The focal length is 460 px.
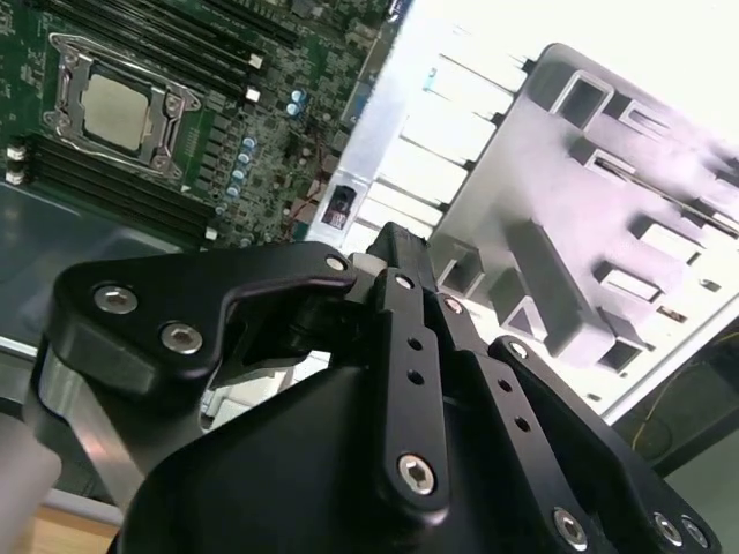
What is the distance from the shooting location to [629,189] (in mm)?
353

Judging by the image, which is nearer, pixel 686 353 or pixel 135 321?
pixel 135 321

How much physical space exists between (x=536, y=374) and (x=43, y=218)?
38.7 centimetres

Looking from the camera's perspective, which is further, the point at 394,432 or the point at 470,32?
the point at 470,32

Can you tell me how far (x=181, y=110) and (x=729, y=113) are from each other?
1.287 ft

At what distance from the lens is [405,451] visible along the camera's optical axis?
6.7 cm

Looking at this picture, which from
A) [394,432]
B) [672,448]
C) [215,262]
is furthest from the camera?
[672,448]

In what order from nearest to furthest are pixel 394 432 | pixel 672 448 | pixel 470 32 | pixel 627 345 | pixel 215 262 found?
pixel 394 432 → pixel 215 262 → pixel 470 32 → pixel 627 345 → pixel 672 448

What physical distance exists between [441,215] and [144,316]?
1.068 ft

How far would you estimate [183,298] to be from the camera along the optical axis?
8.1cm

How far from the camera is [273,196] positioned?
354 mm

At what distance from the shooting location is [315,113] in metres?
0.320

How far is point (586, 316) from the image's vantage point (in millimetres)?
261

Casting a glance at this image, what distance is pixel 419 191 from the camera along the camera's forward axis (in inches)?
14.52

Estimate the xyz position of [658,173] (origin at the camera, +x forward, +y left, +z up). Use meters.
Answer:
(0.346, -0.222, 0.076)

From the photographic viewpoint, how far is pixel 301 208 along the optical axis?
1.067ft

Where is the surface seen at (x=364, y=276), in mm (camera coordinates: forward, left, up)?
(128, 1, -1)

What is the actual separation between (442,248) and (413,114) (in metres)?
0.110

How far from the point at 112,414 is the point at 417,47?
0.147m

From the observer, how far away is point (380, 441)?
2.63 inches

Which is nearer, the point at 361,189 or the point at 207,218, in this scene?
the point at 361,189

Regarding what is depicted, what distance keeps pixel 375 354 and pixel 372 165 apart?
10.9cm

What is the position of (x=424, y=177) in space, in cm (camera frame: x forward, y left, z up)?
(36.2, -4.5, 7.6)
